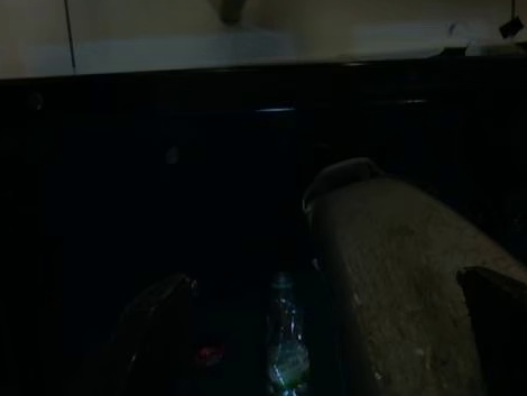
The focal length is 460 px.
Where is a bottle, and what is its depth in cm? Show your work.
Pixel: (289, 362)
Endpoints: (268, 341), (304, 341)
Span in pixels = 304 − 268 = 36 px
Real span ≈ 4.0 cm
Distance from the camera = focal length × real span / span in pixels = 460 × 4.0 / 36 = 51.1 cm
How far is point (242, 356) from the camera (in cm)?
52.0
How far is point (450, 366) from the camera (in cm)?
10.7
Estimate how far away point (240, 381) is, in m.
0.522
